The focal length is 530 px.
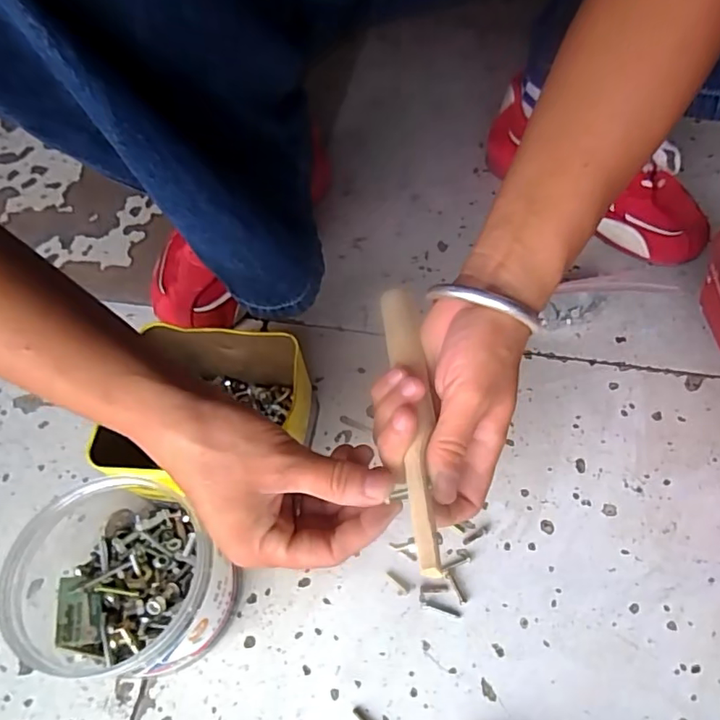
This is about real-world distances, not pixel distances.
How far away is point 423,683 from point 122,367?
26.7 centimetres

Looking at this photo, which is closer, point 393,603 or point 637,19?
point 637,19

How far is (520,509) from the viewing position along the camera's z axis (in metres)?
0.385

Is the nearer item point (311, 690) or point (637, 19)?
point (637, 19)

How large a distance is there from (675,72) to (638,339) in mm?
241

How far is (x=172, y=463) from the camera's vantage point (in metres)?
0.250

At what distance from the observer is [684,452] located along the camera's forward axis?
394 millimetres

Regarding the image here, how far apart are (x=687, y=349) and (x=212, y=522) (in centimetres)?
42.1

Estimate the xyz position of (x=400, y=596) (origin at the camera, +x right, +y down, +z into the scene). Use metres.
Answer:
(0.030, 0.169, 0.358)

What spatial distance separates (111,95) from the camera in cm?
22.3

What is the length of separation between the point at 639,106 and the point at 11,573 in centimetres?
42.9

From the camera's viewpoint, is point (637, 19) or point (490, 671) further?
point (490, 671)

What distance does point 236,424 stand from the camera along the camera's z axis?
0.818ft

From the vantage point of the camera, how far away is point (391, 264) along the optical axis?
534 millimetres

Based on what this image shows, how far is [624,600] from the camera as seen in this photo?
341 millimetres

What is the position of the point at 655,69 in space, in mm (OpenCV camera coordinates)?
(150, -144, 273)

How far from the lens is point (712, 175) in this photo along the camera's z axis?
0.572 metres

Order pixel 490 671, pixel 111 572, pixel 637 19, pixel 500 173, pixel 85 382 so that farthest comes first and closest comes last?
pixel 500 173
pixel 111 572
pixel 490 671
pixel 637 19
pixel 85 382

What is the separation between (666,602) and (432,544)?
22.5cm

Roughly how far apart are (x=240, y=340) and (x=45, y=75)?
20.0cm

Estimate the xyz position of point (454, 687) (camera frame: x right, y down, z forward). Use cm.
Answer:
(6.3, 21.8, 32.3)

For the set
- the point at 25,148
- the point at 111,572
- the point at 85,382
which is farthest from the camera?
the point at 25,148

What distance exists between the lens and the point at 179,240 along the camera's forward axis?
0.501 m
